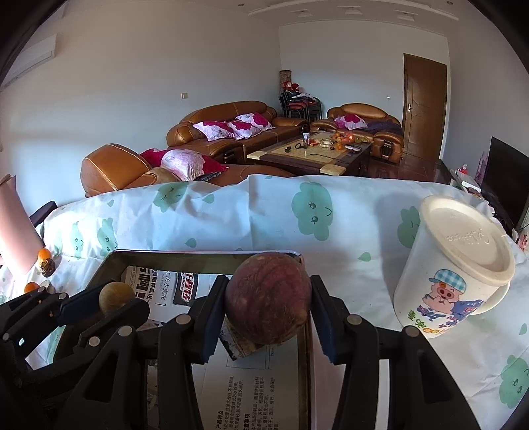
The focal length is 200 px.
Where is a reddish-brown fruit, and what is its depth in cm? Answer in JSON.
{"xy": [268, 298], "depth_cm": 8.4}
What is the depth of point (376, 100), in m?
2.88
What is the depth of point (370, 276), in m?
0.18
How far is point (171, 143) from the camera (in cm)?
217.5
